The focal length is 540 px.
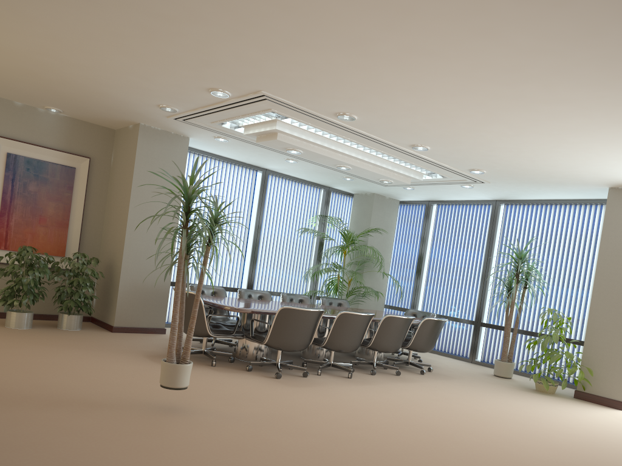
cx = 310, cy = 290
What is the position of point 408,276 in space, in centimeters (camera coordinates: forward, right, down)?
(1140, 208, -28)

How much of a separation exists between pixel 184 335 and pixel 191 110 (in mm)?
3476

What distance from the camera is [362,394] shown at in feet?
19.5

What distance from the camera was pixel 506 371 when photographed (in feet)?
28.3

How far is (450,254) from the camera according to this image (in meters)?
10.6

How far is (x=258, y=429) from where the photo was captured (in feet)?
13.8

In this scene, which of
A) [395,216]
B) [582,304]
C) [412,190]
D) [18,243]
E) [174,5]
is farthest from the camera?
[395,216]

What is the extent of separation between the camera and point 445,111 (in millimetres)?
5336

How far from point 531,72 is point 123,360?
4914 millimetres

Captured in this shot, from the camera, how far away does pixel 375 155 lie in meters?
7.64

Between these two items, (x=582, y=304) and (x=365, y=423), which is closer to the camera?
(x=365, y=423)

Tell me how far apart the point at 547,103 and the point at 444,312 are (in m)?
6.26

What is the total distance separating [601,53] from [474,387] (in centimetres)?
479

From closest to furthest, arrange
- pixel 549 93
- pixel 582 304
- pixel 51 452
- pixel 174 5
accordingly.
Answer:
pixel 51 452, pixel 174 5, pixel 549 93, pixel 582 304

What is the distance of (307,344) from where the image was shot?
21.0 feet

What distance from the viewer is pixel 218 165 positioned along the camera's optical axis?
9454 millimetres

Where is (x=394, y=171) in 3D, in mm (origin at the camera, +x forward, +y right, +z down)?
(8054, 1256, -1784)

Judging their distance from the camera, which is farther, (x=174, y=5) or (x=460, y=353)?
(x=460, y=353)

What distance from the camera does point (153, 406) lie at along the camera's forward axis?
4.42 m

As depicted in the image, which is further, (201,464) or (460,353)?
(460,353)

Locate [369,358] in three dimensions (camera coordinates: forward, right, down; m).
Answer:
(8.49, 0.92, 1.09)

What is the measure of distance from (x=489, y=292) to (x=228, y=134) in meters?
5.56

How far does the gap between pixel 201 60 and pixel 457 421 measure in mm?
4220
